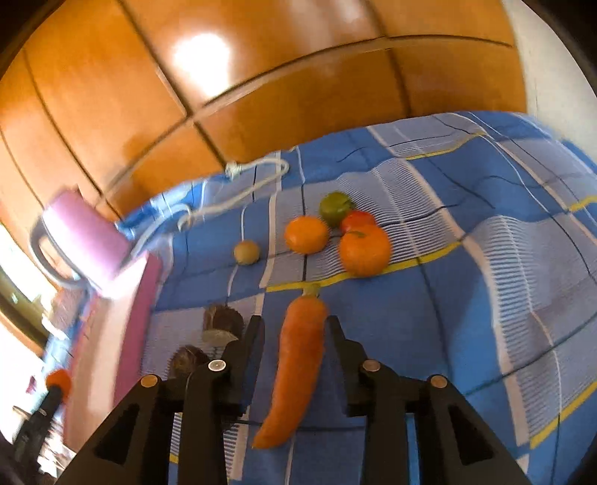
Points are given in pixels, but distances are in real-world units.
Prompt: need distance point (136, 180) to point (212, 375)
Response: 57.8 cm

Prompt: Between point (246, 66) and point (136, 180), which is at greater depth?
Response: Point (136, 180)

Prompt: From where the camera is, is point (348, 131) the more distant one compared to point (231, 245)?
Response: Yep

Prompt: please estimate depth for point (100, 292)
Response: 31.7 cm

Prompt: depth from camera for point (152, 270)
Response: 26.8 cm

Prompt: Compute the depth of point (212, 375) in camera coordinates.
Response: 7.0 cm

